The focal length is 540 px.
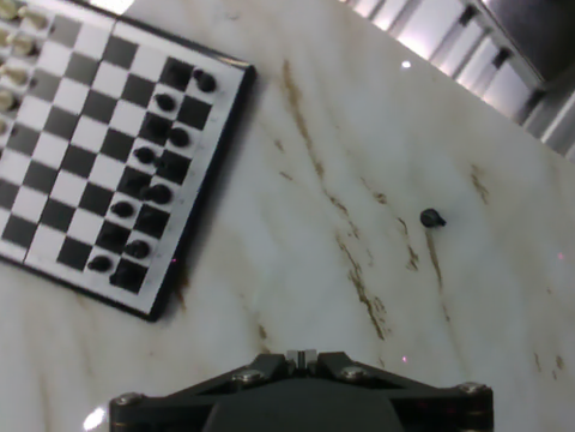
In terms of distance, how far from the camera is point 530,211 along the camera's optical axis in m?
0.413

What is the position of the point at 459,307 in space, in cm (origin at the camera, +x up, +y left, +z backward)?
(-7.1, -13.4, -41.7)

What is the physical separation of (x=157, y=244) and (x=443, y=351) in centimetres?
23.6

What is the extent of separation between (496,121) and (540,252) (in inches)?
4.21

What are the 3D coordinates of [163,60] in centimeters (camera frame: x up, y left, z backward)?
(11.7, 9.4, -41.4)

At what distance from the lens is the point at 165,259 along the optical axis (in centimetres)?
41.8

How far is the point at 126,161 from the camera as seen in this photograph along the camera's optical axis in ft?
1.369

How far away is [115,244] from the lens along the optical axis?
16.48 inches

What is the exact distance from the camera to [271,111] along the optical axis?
426mm

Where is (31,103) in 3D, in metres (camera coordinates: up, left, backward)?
(0.085, 0.194, -0.422)

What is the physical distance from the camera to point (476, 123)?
415 mm

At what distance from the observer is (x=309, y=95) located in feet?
1.389

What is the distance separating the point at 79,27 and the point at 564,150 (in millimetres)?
384

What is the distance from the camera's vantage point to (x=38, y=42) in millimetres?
420

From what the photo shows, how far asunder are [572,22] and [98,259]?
1.303 feet

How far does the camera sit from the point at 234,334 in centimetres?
43.0

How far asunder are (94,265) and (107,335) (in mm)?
61

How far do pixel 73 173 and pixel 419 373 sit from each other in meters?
0.307
